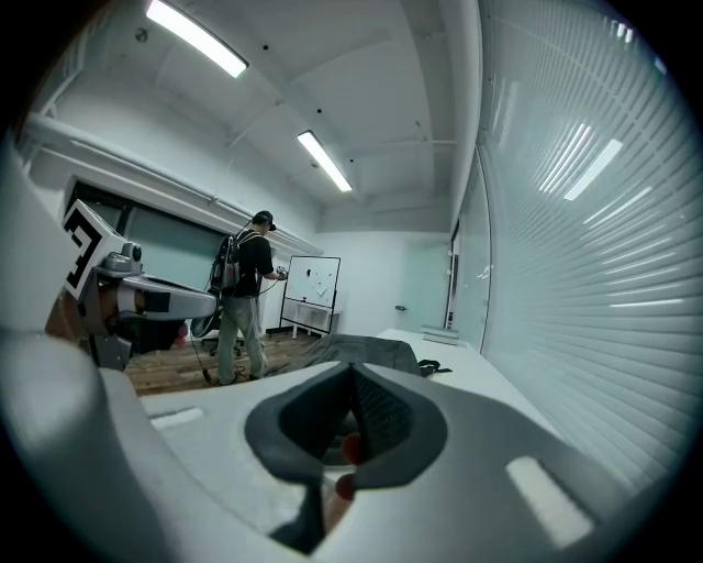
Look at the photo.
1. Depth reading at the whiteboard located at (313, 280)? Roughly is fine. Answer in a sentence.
Seen from the camera, the whiteboard located at (313, 280) lies at a depth of 3.2 m.
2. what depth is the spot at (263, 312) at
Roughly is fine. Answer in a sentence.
The camera is separated from the spot at (263, 312) by 3.4 m.
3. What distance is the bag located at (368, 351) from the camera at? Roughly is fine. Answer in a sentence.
In this image, the depth of the bag located at (368, 351) is roughly 0.5 m.
